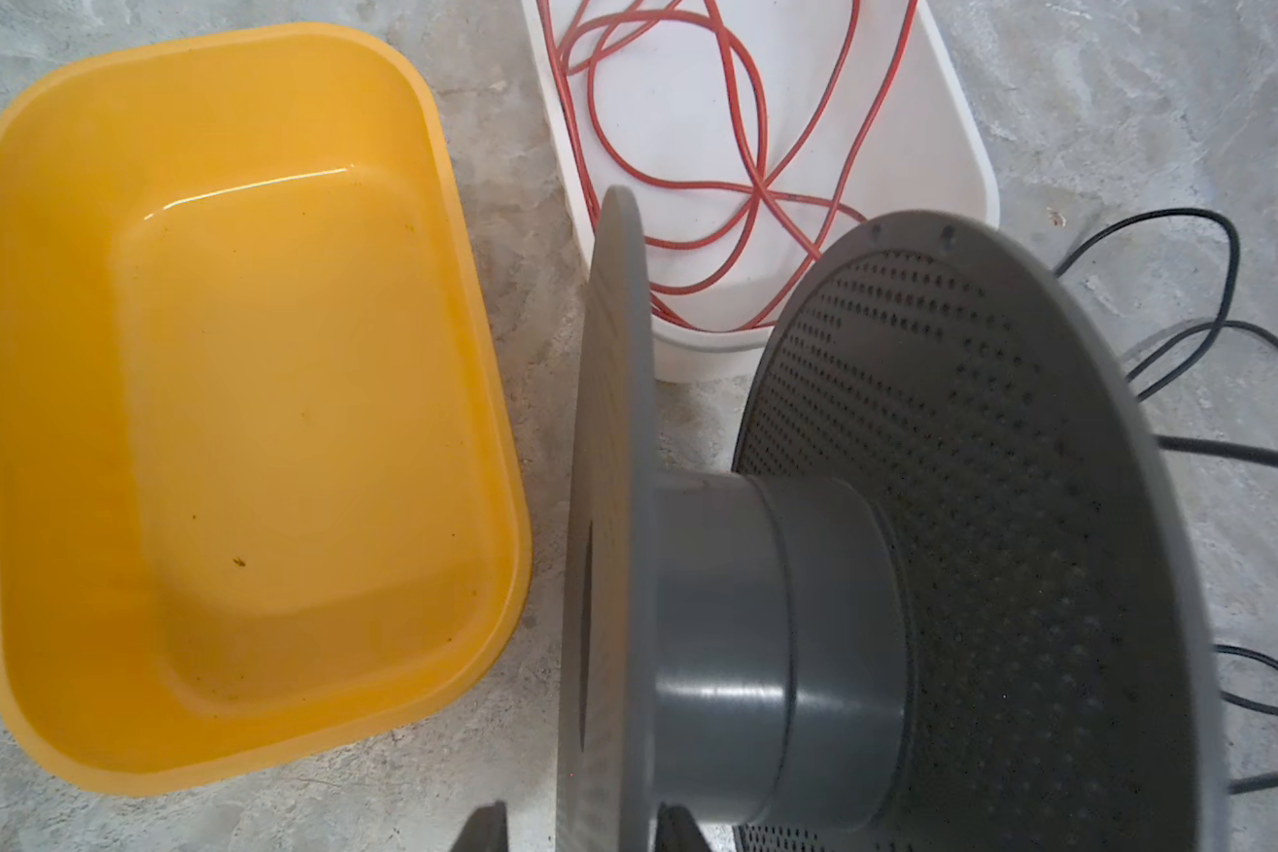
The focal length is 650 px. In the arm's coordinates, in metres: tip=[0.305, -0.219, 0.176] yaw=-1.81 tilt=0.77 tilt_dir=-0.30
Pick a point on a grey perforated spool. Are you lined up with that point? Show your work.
Grey perforated spool: at (777, 641)
Spot straight below the gripper: (571, 841)
Error right in the picture ≈ 0.043 m
Error up in the picture ≈ 0.027 m
Picture right, in the arm's axes = (cos(yaw), sin(yaw)) = (cos(-1.81), sin(-1.81)) = (-0.237, -0.972)
Picture up, in the arm's axes = (-sin(yaw), cos(yaw)) = (0.972, -0.237)
Move = error right * picture right + error up * picture up = 0.043 * (-0.237, -0.972) + 0.027 * (0.972, -0.237) = (0.016, -0.048) m
New position = tip + move = (0.305, -0.219) + (0.016, -0.048) = (0.321, -0.267) m
Distance to move = sqrt(0.016^2 + (-0.048)^2) = 0.051 m
Lined up (within 0.02 m)? 0.051 >= 0.02, so no
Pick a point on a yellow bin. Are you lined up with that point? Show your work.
Yellow bin: at (241, 398)
Spot straight below the gripper: (571, 841)
Error right in the picture ≈ -0.129 m
Error up in the picture ≈ 0.127 m
Picture right, in the arm's axes = (cos(yaw), sin(yaw)) = (cos(-1.81), sin(-1.81)) = (-0.237, -0.972)
Picture up, in the arm's axes = (-sin(yaw), cos(yaw)) = (0.972, -0.237)
Move = error right * picture right + error up * picture up = -0.129 * (-0.237, -0.972) + 0.127 * (0.972, -0.237) = (0.154, 0.095) m
New position = tip + move = (0.305, -0.219) + (0.154, 0.095) = (0.459, -0.124) m
Distance to move = sqrt(0.154^2 + 0.095^2) = 0.181 m
Lined up (within 0.02 m)? 0.181 >= 0.02, so no
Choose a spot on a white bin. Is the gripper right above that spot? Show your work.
White bin: at (960, 146)
Spot straight below the gripper: (571, 841)
Error right in the picture ≈ 0.160 m
Error up in the picture ≈ 0.206 m
Picture right, in the arm's axes = (cos(yaw), sin(yaw)) = (cos(-1.81), sin(-1.81)) = (-0.237, -0.972)
Picture up, in the arm's axes = (-sin(yaw), cos(yaw)) = (0.972, -0.237)
Move = error right * picture right + error up * picture up = 0.160 * (-0.237, -0.972) + 0.206 * (0.972, -0.237) = (0.162, -0.204) m
New position = tip + move = (0.305, -0.219) + (0.162, -0.204) = (0.467, -0.423) m
Distance to move = sqrt(0.162^2 + (-0.204)^2) = 0.260 m
Lined up (within 0.02 m)? 0.260 >= 0.02, so no
